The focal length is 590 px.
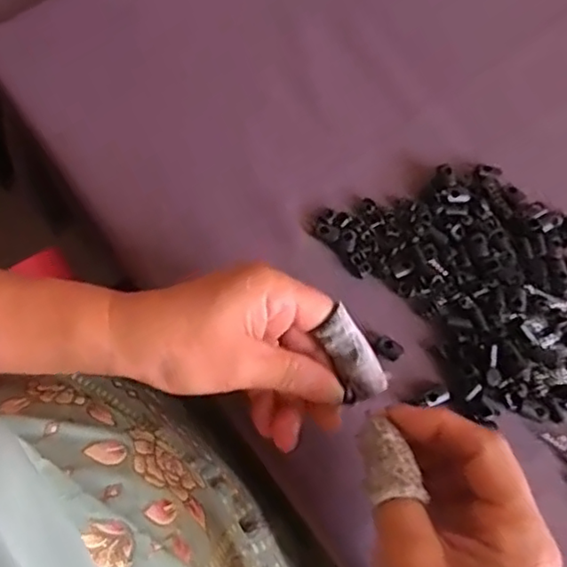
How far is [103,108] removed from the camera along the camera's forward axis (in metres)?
0.479

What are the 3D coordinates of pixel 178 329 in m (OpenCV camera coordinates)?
(-0.053, 0.022, 0.281)

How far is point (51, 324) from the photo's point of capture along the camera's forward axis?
0.281m

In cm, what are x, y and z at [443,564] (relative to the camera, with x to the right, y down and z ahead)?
(5.9, 11.1, 25.4)

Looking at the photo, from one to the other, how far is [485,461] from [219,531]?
0.455 feet

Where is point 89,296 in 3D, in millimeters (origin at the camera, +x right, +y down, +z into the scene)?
(-103, 7, 293)

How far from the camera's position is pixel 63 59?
446 millimetres

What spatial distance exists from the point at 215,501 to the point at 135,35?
0.354 meters

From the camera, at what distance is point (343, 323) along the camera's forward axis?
310 millimetres

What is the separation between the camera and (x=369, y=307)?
38.4 centimetres

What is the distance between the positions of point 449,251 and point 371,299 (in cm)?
5.6

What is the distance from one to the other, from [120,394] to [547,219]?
29.6cm

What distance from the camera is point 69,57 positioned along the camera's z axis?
44.7cm

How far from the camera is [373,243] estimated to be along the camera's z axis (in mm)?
389

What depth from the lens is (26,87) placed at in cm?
44.4

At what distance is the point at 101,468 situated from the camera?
0.291 m

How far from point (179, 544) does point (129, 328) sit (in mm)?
107

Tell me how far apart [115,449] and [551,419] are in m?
0.247
